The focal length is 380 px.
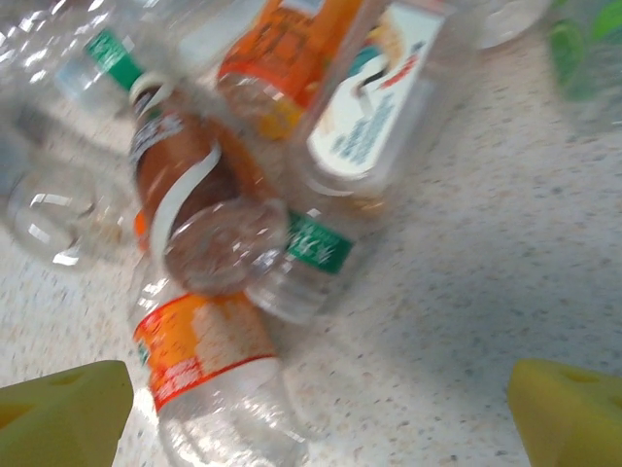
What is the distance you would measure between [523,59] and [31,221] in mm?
299

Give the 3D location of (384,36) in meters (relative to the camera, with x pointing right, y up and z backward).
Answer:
(0.032, 0.090, -0.169)

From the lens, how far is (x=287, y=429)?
16.9 cm

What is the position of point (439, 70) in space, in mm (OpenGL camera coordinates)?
(57, 74, -168)

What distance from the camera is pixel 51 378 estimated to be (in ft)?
0.262

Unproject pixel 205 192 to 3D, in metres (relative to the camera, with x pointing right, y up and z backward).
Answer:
(-0.039, 0.017, -0.140)

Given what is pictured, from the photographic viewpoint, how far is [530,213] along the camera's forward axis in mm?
198

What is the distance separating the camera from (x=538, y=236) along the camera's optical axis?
0.637ft

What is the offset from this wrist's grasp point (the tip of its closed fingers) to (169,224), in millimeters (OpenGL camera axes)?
(-55, 39, -48)

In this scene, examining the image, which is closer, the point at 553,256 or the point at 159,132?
the point at 159,132

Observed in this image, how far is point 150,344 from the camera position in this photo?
0.167 m

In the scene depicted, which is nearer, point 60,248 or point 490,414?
point 490,414

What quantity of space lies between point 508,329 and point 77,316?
0.252 metres

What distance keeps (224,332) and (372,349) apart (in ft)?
0.255

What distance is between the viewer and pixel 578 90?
0.647ft

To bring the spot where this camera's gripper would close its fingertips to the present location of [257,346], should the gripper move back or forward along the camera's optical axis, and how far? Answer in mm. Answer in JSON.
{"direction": "forward", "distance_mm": 80}

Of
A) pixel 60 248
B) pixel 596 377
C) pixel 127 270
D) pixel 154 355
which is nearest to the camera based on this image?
pixel 596 377

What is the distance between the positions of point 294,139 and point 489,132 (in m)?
0.115

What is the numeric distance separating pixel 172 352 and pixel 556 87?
0.245 metres

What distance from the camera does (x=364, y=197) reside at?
0.576ft

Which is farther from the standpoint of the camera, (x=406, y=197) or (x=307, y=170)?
(x=406, y=197)

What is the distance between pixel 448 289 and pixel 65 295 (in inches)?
9.36

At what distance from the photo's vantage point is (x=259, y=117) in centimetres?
21.7

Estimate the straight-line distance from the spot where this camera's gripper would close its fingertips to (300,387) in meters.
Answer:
0.115

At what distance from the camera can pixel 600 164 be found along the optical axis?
19.7 cm

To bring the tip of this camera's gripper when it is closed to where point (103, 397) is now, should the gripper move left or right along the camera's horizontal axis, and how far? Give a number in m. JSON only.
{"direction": "left", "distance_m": 0.047}

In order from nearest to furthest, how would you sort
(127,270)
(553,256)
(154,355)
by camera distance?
1. (154,355)
2. (553,256)
3. (127,270)
